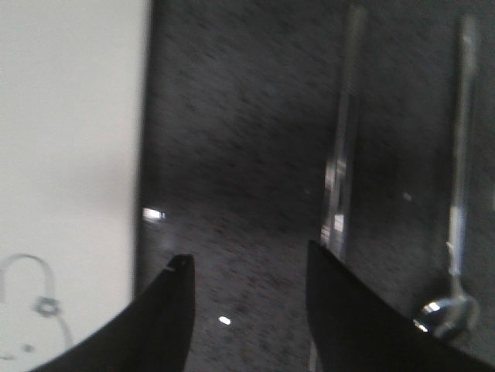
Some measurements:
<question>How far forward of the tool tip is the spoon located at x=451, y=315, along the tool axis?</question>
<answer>2.8 inches</answer>
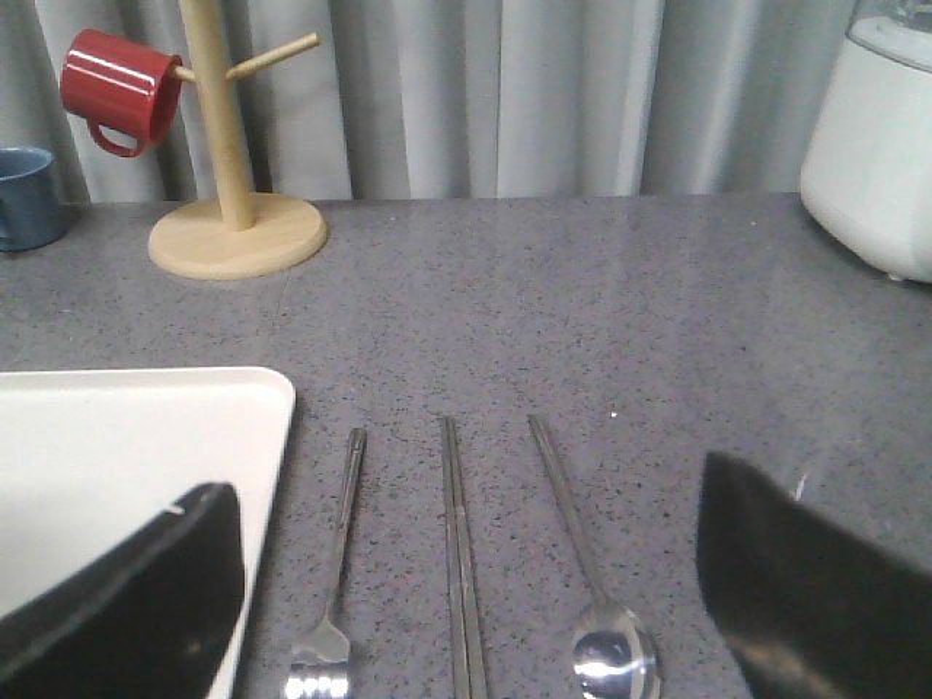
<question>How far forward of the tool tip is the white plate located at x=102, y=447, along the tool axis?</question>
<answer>10.4 inches</answer>
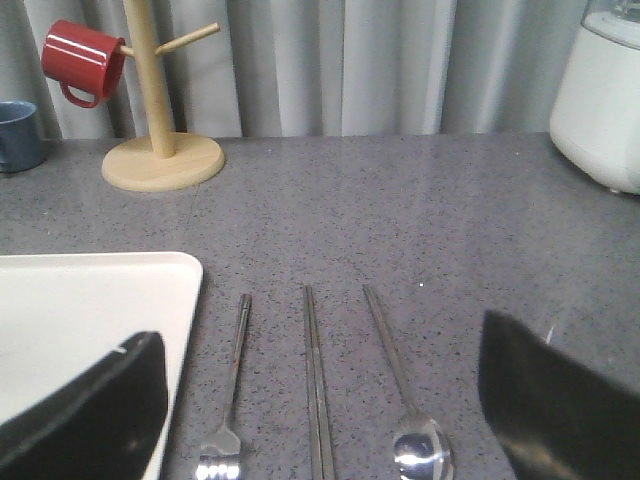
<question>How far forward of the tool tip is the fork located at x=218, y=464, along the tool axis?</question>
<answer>5.3 inches</answer>
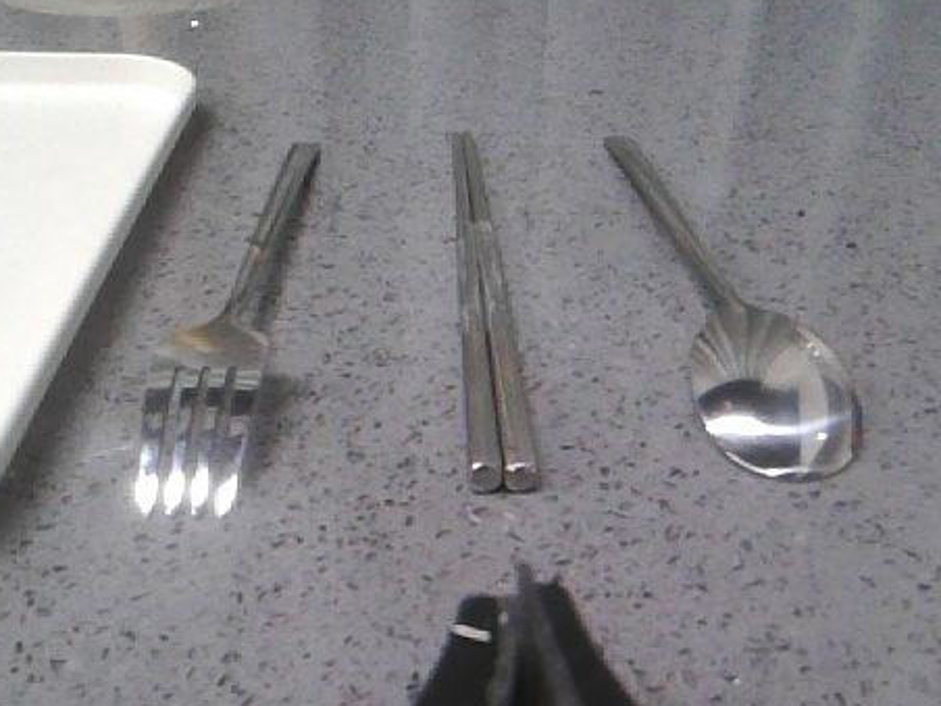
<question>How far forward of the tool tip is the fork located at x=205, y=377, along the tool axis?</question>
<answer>4.2 inches</answer>
